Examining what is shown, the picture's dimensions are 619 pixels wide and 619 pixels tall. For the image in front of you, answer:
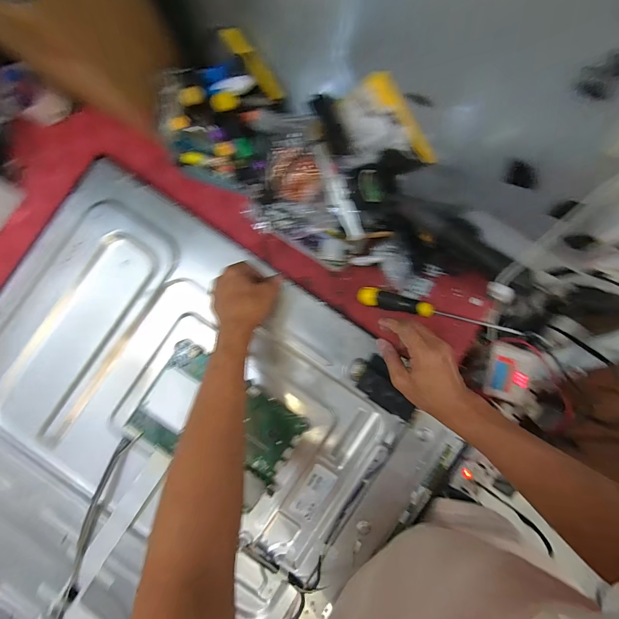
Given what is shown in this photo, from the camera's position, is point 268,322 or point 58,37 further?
point 268,322

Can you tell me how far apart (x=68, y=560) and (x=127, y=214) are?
0.504 m

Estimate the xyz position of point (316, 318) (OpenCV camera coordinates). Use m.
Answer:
(0.011, 0.014, 0.474)

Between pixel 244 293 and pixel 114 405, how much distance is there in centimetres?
27.1

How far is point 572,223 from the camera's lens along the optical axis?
0.294 m

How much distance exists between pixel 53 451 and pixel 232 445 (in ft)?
1.123

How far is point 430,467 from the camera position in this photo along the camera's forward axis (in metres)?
0.446

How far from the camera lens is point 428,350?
35.8 cm

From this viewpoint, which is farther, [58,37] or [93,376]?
[93,376]

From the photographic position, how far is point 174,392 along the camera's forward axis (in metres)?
0.507

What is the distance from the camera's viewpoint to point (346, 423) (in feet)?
1.510

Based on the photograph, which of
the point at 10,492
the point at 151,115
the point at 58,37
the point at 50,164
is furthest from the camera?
the point at 50,164

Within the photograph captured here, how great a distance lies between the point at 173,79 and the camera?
1.189 feet

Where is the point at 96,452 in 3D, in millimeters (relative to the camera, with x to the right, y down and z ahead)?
(-311, 209, 456)

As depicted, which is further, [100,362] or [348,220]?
[100,362]

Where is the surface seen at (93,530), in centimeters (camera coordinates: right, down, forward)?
(-30.5, 31.2, 44.0)

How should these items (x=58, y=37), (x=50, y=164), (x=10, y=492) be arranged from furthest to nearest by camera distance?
1. (x=50, y=164)
2. (x=10, y=492)
3. (x=58, y=37)

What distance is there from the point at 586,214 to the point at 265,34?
0.431 m

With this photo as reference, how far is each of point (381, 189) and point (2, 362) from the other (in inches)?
23.54

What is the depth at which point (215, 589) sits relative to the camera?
0.243 meters

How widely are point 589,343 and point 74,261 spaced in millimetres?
791

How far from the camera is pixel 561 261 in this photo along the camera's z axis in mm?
368

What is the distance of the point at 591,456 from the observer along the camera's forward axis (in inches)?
19.62
